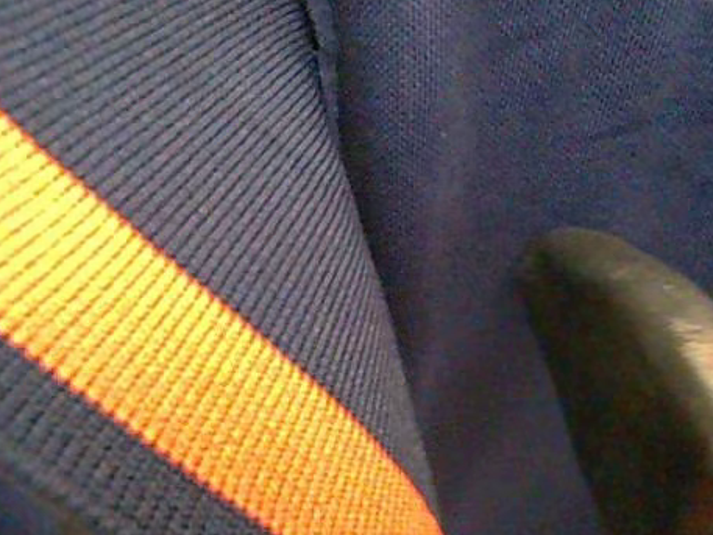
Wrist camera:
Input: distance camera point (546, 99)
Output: Approx. 3.8 inches
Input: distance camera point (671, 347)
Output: Approx. 2.5 inches
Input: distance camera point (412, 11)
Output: Approx. 3.2 inches
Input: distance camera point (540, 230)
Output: Approx. 4.1 inches
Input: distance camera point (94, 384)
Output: Approx. 2.0 inches
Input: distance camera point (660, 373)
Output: Approx. 2.5 inches
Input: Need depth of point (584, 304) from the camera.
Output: Approx. 3.2 inches
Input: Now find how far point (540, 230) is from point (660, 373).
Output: Approx. 1.7 inches
